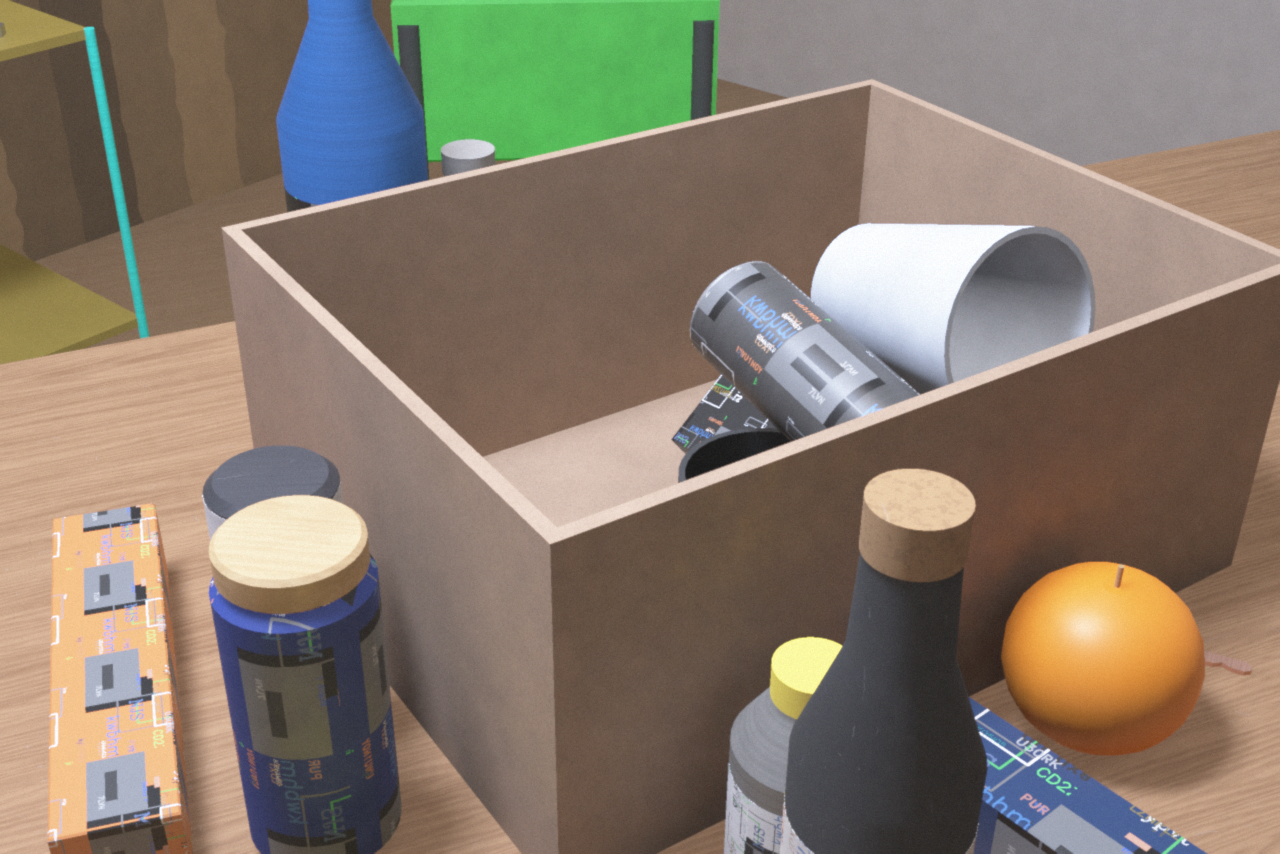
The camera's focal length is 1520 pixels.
<question>Give me the range from the camera to the bottle at [894, 691]. Report lengths in cm. Answer in a sentence.</question>
<answer>I'd say 43.0 centimetres.</answer>
<question>The box at [114, 691] is how far from the camera in cm? Answer in a sentence.</question>
<answer>The camera is 62.9 centimetres from the box at [114, 691].</answer>
<question>Let me know the depth of the cup at [925, 285]. Report lengths in cm. Answer in a sentence.</question>
<answer>Its depth is about 65.6 centimetres.</answer>
